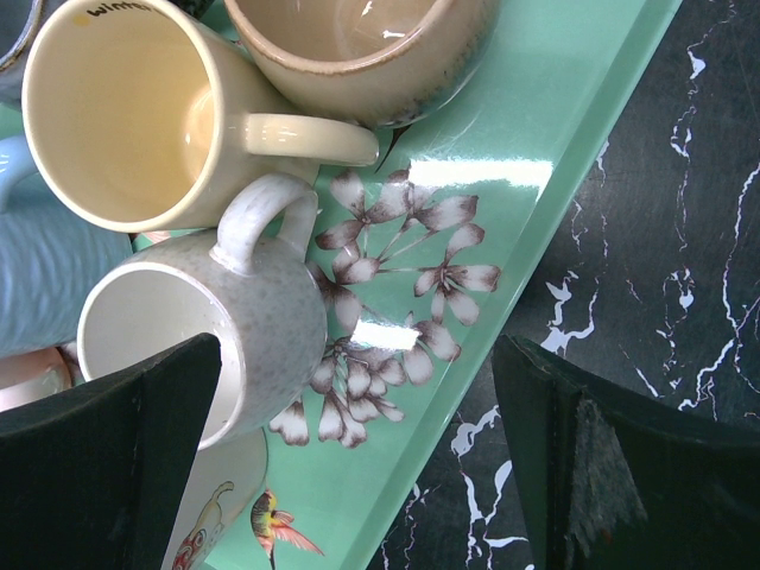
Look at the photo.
Question: Which way is the speckled off-white cup @ [190, 321] from the fingertips, left or right, and how far?
Answer: Left: 89 millimetres

Question: Report the distance the speckled off-white cup @ [190, 321] lies ahead of the fingertips along the gripper's heading.
Answer: 60 millimetres

